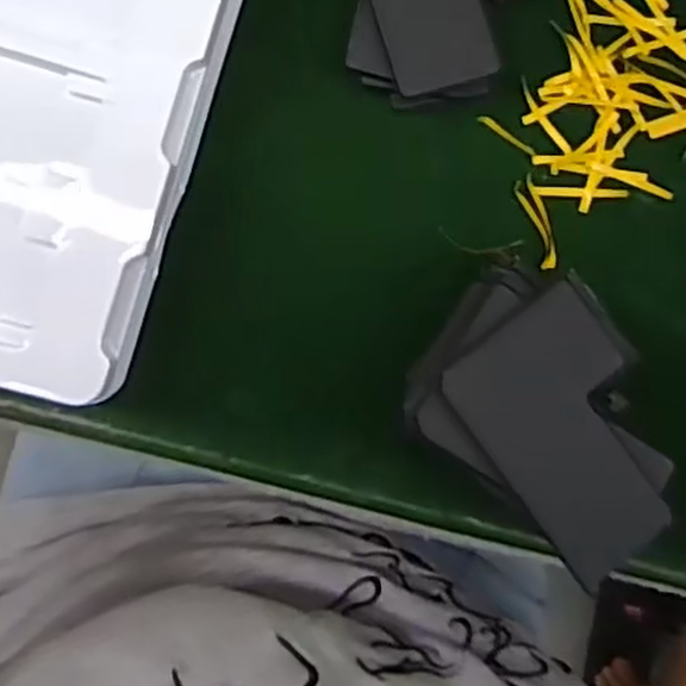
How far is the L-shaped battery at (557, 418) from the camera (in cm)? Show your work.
Endpoints: (505, 318), (661, 532)
True span ≈ 9.1 cm
Span in the image = √((661 − 505)² + (532 − 318)²) = 265 px
Focal length ≈ 850 px
Distance from the camera = focal length × true span ÷ span in the image = 850 × 9.1 ÷ 265 = 29.2 cm
